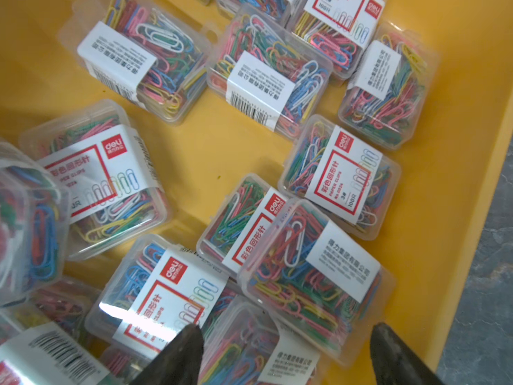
**Question:** What is the lateral distance, with direction, from the gripper tips to the labelled case at [15, 204]?
**Answer:** About 111 millimeters to the left, I think.

**Question:** In the picture from the camera on the wrist, what's the up/down difference between the labelled case at [15, 204] and the gripper's direction line?
**Answer:** Looks like 45 millimeters up.

**Question:** Distance the end effector must still advance to draw level with the labelled case at [15, 204]?
**Answer:** Around 20 millimeters forward.

